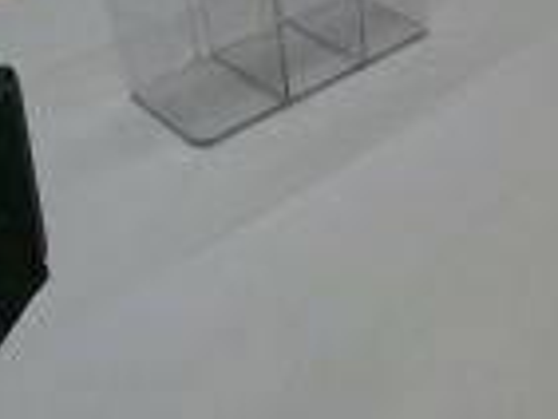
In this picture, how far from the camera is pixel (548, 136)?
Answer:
32 cm
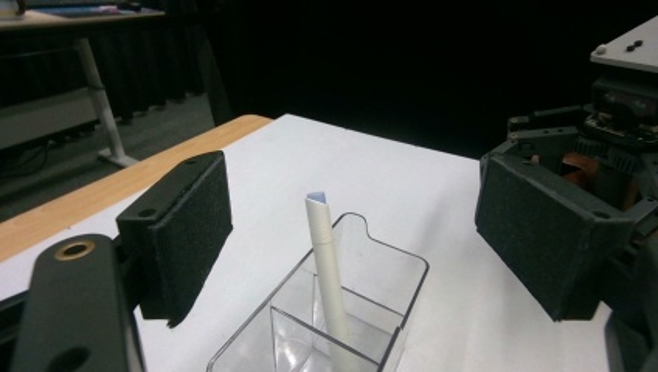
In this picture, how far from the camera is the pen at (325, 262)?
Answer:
19 cm
